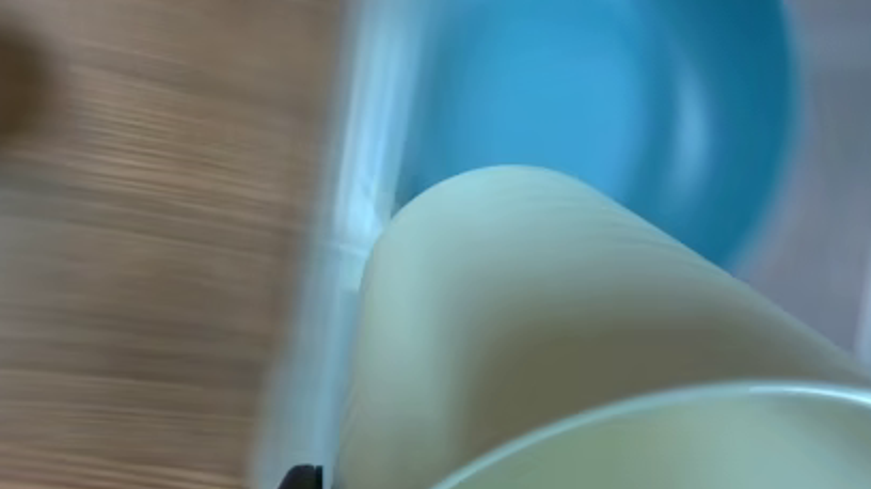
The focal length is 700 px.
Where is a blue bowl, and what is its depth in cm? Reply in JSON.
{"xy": [611, 80], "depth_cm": 34.4}
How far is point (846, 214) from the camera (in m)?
0.419
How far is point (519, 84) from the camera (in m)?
0.342
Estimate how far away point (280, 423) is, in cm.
33.1
